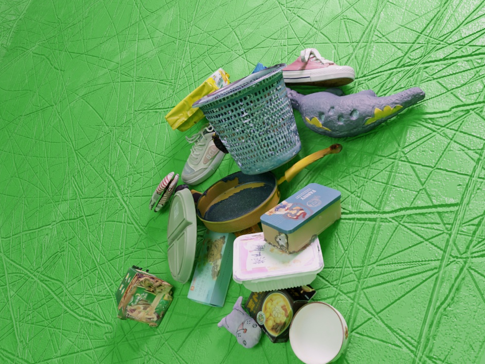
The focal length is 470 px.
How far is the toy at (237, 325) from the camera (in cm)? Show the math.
Edge pixels: (225, 316), (258, 343)
Real size ≈ 9.0 cm
Size in pixels = √((258 − 225)² + (343 − 316)²) = 43 px
Distance from the camera = focal length × real size ÷ size in pixels = 470 × 9.0 ÷ 43 = 98.4 cm
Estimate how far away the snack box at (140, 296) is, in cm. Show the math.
Edge pixels: (118, 287), (166, 311)
Real size ≈ 13.5 cm
Size in pixels = √((166 − 118)² + (311 − 287)²) = 54 px
Distance from the camera = focal length × real size ÷ size in pixels = 470 × 13.5 ÷ 54 = 117.5 cm
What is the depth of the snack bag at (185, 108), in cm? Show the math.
Edge pixels: (170, 126), (228, 75)
Real size ≈ 20.9 cm
Size in pixels = √((228 − 170)² + (126 − 75)²) = 77 px
Distance from the camera = focal length × real size ÷ size in pixels = 470 × 20.9 ÷ 77 = 127.6 cm
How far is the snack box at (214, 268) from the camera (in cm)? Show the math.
Edge pixels: (222, 233), (206, 305)
Real size ≈ 17.2 cm
Size in pixels = √((222 − 206)² + (305 − 233)²) = 74 px
Distance from the camera = focal length × real size ÷ size in pixels = 470 × 17.2 ÷ 74 = 109.2 cm
